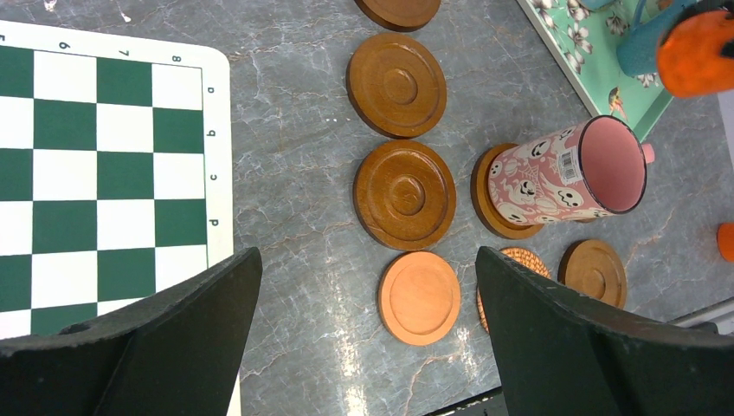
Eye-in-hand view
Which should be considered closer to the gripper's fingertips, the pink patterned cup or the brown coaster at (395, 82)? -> pink patterned cup
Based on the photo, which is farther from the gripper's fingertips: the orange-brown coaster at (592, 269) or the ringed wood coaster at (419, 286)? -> orange-brown coaster
